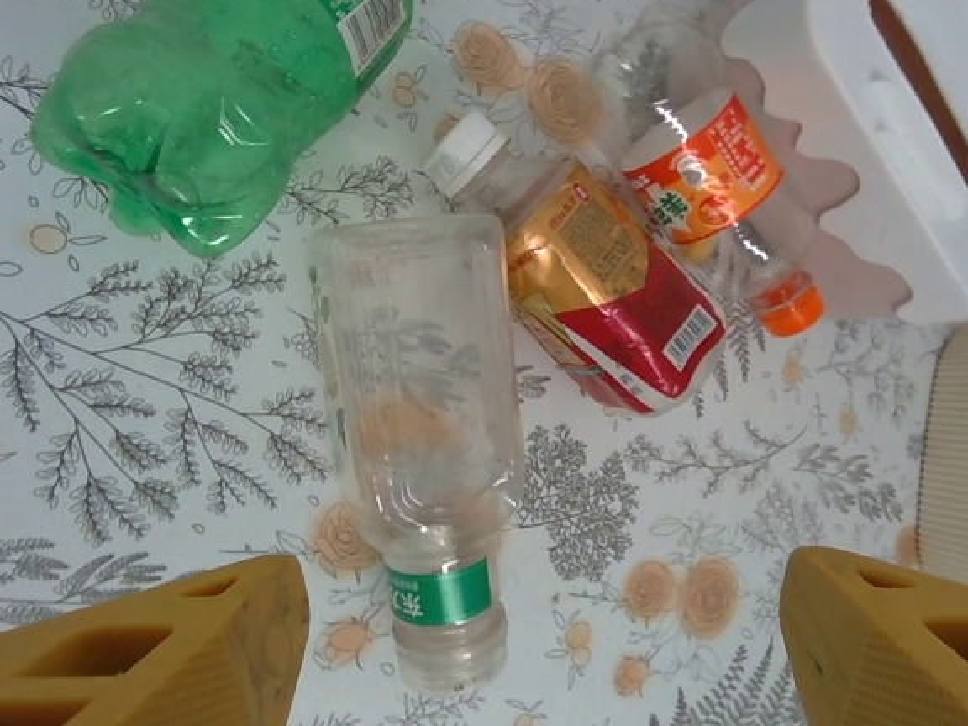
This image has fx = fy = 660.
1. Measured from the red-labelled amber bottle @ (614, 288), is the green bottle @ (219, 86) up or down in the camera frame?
up
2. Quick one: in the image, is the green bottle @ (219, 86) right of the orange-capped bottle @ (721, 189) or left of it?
left
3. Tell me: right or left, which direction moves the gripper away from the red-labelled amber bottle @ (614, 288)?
left
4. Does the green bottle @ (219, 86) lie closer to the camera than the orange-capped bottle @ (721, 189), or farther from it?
closer
